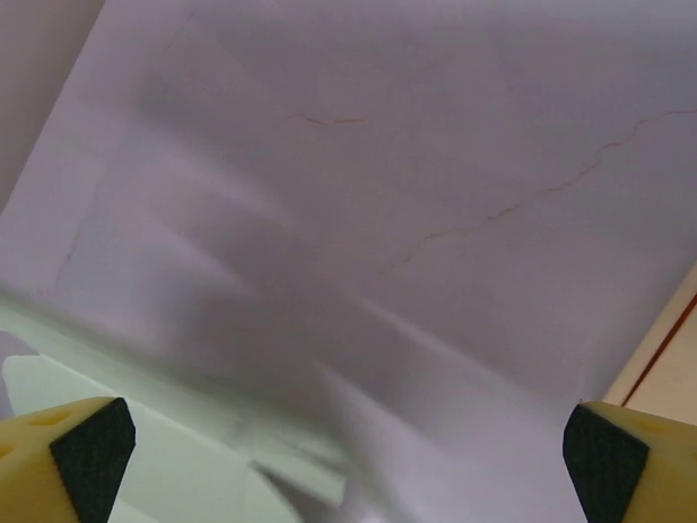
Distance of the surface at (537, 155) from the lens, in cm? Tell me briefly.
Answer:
Its depth is about 24.3 centimetres.
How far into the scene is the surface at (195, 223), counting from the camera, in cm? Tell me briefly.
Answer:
The depth is 37.0 centimetres.
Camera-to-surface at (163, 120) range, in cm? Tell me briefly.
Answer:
43.1 centimetres.
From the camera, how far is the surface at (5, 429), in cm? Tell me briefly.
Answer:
The depth is 7.4 centimetres.
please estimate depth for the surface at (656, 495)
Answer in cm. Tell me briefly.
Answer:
Roughly 6.8 centimetres from the viewpoint.
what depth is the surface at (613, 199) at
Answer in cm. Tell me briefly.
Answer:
Estimated at 22.0 centimetres.
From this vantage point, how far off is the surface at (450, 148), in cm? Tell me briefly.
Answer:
Depth: 27.0 centimetres.
